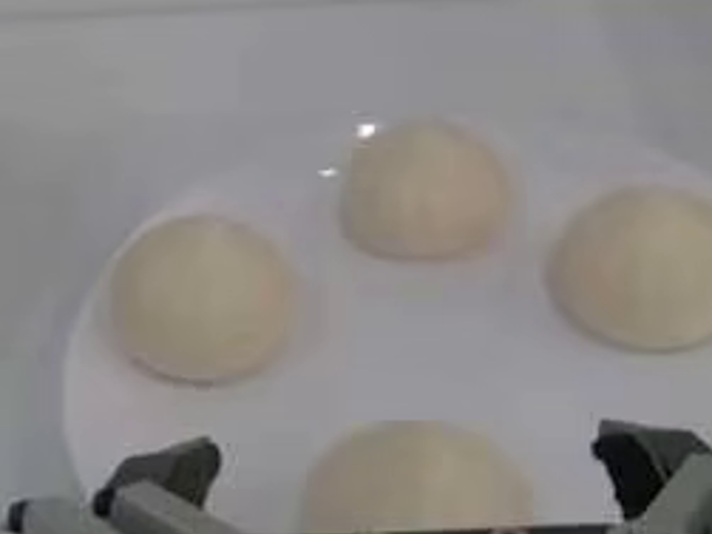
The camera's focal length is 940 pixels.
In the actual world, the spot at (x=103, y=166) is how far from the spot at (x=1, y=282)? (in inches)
Roughly 4.3 inches.
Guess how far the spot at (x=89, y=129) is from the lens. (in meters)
I'd estimate 0.584 meters.
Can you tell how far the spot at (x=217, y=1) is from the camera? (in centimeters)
Roughly 71.6 centimeters.
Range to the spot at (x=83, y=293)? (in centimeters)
The depth is 45.7 centimeters.
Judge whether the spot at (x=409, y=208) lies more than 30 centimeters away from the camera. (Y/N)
Y
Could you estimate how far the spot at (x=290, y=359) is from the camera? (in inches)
15.9 inches.
